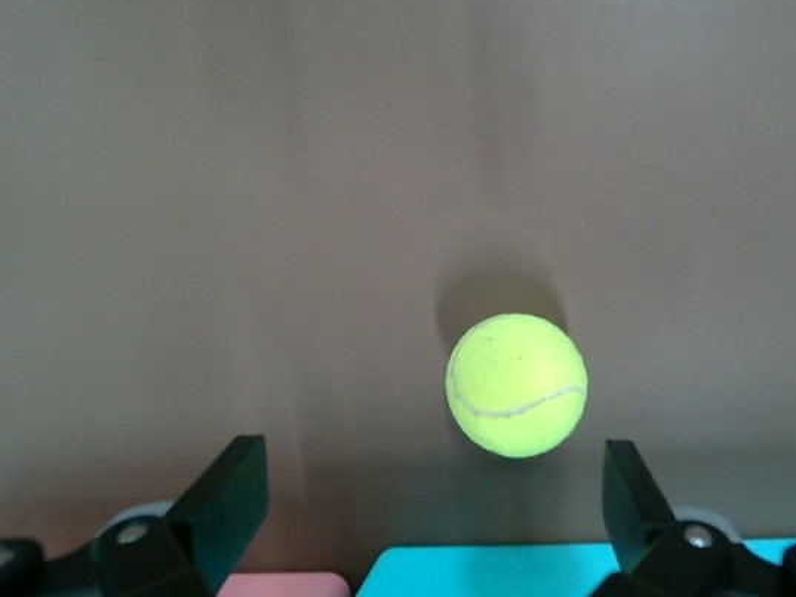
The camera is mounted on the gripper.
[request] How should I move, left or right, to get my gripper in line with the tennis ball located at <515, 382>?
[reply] Right.
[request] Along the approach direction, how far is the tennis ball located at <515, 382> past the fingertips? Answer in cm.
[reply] Approximately 8.0 cm.
